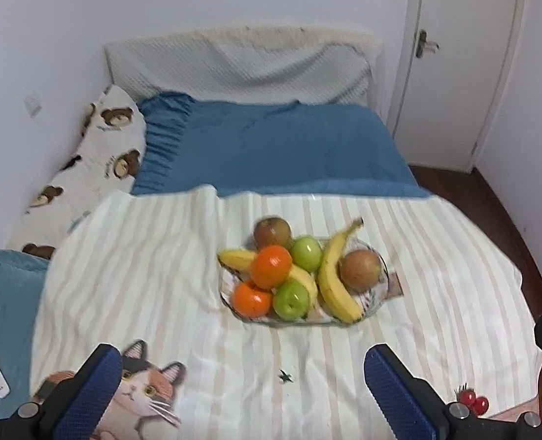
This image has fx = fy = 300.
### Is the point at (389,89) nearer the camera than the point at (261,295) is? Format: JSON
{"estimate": false}

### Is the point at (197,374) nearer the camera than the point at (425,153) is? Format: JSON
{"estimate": true}

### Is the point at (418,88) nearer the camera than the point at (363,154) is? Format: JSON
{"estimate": false}

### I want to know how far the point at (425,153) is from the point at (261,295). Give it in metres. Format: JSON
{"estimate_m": 2.02}

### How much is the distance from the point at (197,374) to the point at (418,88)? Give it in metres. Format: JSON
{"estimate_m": 1.94}

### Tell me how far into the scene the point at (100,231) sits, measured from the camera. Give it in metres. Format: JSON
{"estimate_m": 0.52}

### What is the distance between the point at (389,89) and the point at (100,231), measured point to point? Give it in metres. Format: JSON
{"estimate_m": 1.75}

